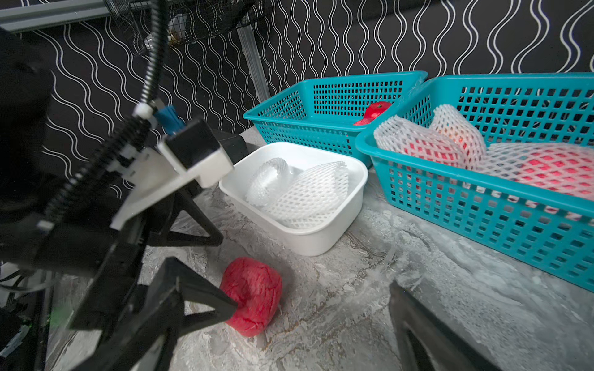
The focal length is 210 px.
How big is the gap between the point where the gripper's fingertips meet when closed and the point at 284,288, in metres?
0.18

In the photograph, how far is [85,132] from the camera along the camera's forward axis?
514mm

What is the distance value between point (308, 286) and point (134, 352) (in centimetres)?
21.9

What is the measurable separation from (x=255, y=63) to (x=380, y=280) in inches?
30.40

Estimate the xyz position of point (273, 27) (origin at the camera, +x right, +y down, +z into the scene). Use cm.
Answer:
(-4.8, -45.7, 66.3)

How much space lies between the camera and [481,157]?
26.5cm

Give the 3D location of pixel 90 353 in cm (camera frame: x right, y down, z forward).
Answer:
(-24.9, 20.3, 26.2)

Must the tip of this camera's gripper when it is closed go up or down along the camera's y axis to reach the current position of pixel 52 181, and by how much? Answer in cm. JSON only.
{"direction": "up", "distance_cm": 5.0}

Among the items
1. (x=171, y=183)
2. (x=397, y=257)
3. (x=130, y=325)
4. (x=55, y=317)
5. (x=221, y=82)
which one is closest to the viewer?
(x=130, y=325)

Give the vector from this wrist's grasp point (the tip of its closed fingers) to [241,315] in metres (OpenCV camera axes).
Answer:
(-0.045, 0.070, 0.106)

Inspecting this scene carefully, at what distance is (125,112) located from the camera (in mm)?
556

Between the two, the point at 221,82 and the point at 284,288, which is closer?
the point at 284,288

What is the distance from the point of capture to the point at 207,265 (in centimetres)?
32.3

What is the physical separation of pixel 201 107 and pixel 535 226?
76.4 centimetres

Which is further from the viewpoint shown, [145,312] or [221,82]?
[221,82]

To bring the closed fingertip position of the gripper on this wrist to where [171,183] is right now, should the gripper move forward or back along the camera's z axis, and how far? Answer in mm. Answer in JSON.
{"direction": "forward", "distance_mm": 64}

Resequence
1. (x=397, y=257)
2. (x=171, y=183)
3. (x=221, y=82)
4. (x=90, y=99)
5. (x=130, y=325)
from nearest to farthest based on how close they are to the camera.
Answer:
(x=130, y=325) → (x=171, y=183) → (x=397, y=257) → (x=90, y=99) → (x=221, y=82)

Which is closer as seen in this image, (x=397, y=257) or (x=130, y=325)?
(x=130, y=325)

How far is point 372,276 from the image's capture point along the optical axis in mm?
247

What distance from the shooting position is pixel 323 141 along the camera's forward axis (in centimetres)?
40.4

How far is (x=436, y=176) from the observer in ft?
0.72

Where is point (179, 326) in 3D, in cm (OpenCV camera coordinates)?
(-4.7, 5.9, 9.0)

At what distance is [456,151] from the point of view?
0.24 meters

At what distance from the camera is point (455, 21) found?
1.242ft

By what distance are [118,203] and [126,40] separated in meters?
0.57

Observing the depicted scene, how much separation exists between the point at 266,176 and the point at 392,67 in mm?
392

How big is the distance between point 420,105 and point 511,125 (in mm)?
131
